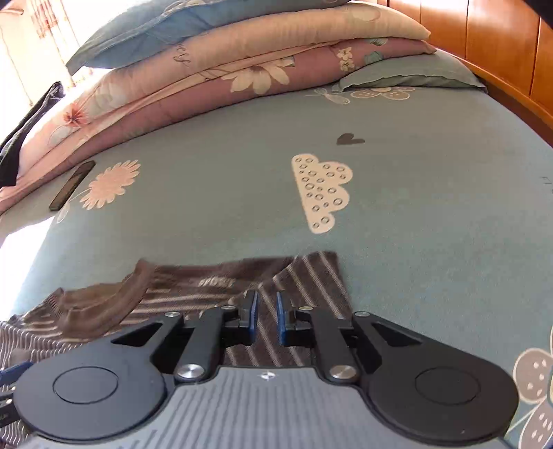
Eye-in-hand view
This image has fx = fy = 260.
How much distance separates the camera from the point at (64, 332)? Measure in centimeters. 22.9 centimeters from the camera.
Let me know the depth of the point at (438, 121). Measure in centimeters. Roughly 33.8 centimeters from the viewpoint.
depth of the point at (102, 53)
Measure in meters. Approximately 0.330 meters.
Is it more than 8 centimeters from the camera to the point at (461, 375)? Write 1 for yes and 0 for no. 0
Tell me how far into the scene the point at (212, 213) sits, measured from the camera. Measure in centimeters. Maybe 29.9 centimeters.
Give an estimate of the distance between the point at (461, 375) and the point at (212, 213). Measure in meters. 0.286 meters
